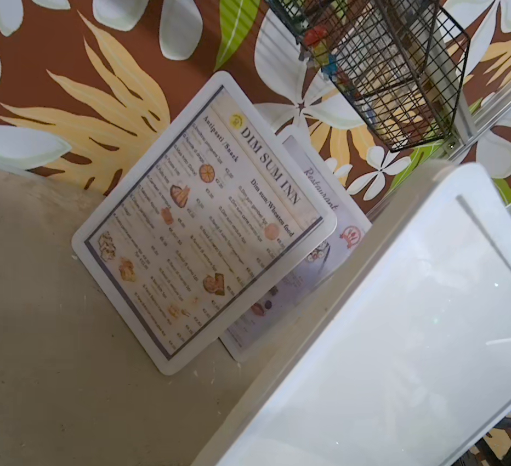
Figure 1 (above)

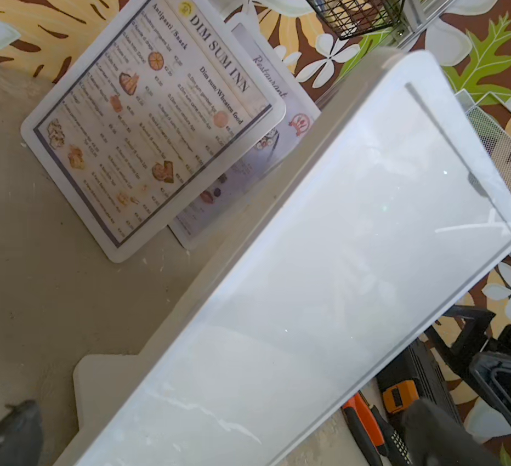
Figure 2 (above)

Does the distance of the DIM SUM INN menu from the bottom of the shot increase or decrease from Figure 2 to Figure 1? decrease
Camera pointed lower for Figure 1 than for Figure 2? no
